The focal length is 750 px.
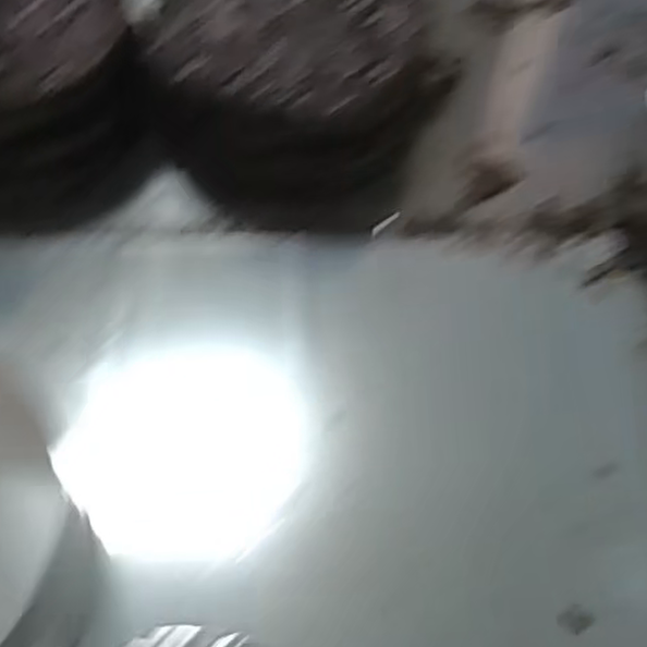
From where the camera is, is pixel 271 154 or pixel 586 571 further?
pixel 271 154

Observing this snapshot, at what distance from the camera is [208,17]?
0.539m

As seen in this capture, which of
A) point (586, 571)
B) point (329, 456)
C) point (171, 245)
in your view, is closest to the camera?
point (586, 571)

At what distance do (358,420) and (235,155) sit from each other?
201 mm

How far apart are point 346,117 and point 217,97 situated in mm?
87

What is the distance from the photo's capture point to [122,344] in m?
0.494

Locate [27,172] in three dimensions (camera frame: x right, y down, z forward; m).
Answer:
(-0.211, -0.107, 0.533)

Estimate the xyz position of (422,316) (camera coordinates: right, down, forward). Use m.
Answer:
(0.068, -0.004, 0.526)

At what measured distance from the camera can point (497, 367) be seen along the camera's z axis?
50.1 centimetres

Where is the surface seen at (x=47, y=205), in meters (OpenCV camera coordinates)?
(-0.203, -0.086, 0.549)

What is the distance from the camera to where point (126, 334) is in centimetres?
49.8

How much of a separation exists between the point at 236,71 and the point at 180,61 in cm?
3.8

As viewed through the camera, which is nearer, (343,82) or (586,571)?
(586,571)

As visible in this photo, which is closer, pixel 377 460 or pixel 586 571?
pixel 586 571

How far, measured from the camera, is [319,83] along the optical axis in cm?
50.7

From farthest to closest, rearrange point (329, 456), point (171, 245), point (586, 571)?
point (171, 245), point (329, 456), point (586, 571)

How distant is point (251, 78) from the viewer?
503mm

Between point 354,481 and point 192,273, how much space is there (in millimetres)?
184

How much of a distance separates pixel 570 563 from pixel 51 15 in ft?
1.672

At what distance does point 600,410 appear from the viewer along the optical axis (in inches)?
18.92

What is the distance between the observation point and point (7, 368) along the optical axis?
456mm

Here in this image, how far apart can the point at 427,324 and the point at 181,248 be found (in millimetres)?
183

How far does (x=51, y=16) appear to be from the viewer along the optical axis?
54.7 centimetres
